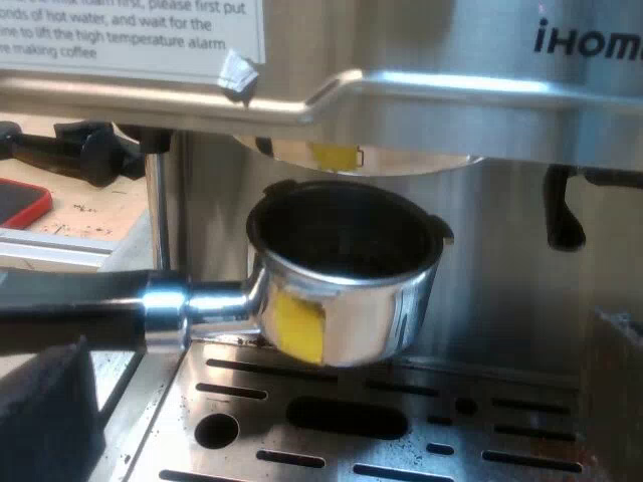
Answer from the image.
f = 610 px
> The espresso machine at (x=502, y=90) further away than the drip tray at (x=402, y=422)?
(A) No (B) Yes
A
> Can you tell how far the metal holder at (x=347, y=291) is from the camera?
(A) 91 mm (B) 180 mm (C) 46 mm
B
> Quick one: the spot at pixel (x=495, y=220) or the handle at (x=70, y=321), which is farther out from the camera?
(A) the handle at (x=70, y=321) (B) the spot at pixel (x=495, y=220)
B
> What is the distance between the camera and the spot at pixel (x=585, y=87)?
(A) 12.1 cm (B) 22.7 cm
A
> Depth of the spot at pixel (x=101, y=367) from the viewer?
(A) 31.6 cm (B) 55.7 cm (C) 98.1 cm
A
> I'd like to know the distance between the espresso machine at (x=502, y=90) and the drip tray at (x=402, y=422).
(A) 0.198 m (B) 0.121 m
A
